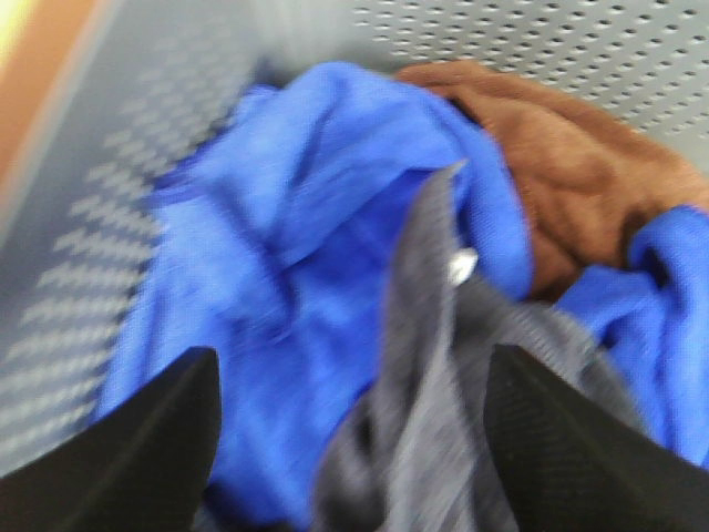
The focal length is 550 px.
From the wrist camera view, is the towel at (443, 442) on the gripper's left side? Reply YES or NO.
NO
Is the brown cloth at (554, 167) sitting left or right of the fingertips?
Right, no doubt.
What about the basket at (533, 44), within 13 cm of the jaw tips? Reply YES or NO.
NO
Guess how far the brown cloth at (554, 167) is from the lens. Answer in cm. No need to be exact.
25 cm from the camera.
How much should the hand move up or down, in its own frame, to line up with the towel at (443, 442)? Answer in cm. No need to be exact.
I'd say 4 cm down.
